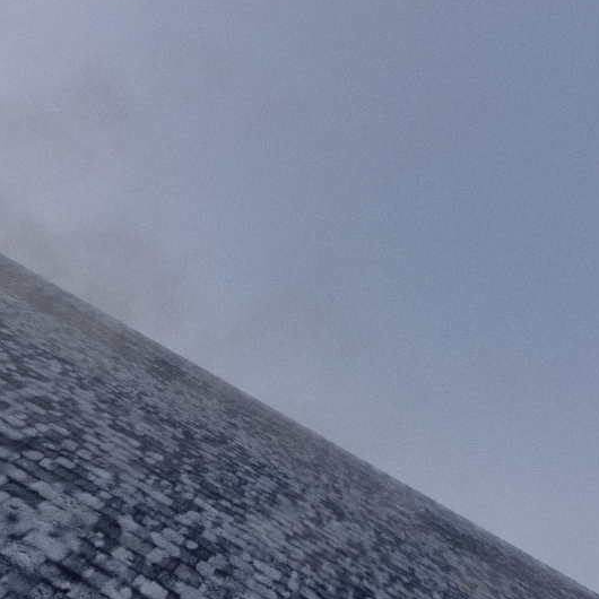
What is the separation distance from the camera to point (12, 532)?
368 cm

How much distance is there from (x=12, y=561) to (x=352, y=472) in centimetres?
677

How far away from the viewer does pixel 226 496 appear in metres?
5.64

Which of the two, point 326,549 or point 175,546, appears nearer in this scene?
point 175,546

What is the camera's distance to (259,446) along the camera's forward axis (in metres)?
7.71

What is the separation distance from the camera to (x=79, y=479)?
4667 millimetres

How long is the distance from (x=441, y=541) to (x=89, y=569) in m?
6.90

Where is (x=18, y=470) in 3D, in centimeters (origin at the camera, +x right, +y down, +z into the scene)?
(-325, 202, 439)

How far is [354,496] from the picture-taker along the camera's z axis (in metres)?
7.56

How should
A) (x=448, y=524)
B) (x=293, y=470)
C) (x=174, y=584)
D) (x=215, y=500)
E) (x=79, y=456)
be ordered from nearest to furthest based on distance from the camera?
(x=174, y=584) < (x=79, y=456) < (x=215, y=500) < (x=293, y=470) < (x=448, y=524)

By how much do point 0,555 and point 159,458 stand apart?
2.43 meters

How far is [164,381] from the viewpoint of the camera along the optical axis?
8.61 m

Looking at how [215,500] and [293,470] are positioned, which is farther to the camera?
[293,470]

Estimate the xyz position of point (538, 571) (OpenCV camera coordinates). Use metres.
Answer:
(5.90, 6.71, 8.24)

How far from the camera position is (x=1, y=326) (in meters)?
7.52

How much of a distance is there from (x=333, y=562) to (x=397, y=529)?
7.96 feet

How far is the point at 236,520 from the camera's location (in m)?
5.23

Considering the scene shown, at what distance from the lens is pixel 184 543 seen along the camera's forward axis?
14.6ft

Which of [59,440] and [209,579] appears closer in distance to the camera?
[209,579]

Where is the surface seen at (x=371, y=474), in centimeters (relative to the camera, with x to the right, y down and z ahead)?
(187, 451, 899)

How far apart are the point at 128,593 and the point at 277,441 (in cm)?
495

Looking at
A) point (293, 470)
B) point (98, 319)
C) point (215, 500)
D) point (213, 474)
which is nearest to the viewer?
point (215, 500)

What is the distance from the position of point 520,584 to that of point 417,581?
346 centimetres
